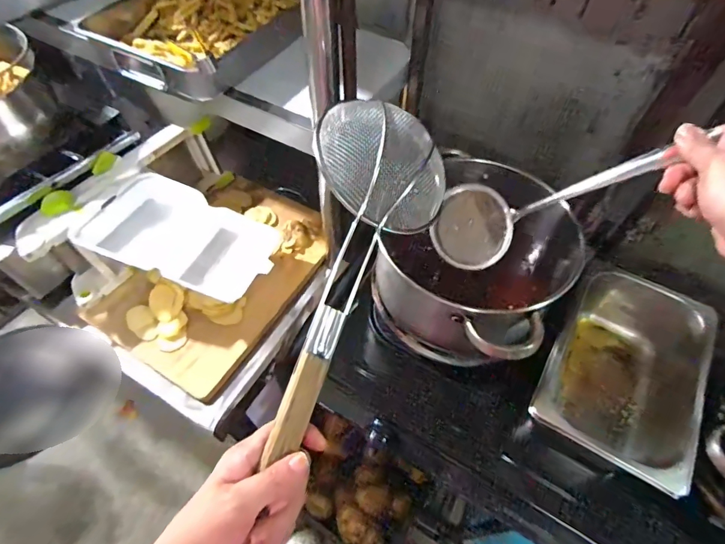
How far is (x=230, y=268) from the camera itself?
0.651 metres

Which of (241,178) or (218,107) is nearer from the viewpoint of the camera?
(218,107)

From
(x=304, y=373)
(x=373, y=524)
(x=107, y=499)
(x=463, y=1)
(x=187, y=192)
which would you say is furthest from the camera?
(x=107, y=499)

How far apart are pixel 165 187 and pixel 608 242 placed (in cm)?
79.6

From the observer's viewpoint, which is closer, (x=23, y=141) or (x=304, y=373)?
(x=304, y=373)

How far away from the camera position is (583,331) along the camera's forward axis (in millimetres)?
617

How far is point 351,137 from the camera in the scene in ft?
1.223

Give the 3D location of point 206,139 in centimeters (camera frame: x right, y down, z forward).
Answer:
(-29.4, -24.9, 77.0)

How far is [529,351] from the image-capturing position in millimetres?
434

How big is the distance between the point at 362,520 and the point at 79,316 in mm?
648

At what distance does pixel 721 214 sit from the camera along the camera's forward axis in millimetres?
295

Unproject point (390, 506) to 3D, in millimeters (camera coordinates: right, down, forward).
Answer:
(59, 493, 863)

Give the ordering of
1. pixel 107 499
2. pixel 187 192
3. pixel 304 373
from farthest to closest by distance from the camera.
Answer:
1. pixel 107 499
2. pixel 187 192
3. pixel 304 373

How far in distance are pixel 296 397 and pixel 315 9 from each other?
366mm

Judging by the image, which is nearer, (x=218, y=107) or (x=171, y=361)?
(x=171, y=361)

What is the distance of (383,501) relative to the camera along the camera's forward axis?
2.799 feet

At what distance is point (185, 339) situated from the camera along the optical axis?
656mm

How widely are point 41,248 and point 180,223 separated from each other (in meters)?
0.191

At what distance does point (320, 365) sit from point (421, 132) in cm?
23.8

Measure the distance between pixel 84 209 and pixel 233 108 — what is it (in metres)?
0.305

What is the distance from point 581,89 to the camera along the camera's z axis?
2.043ft

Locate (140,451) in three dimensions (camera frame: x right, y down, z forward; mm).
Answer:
(-638, 515, 1180)

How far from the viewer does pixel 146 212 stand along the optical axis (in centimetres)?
67.8
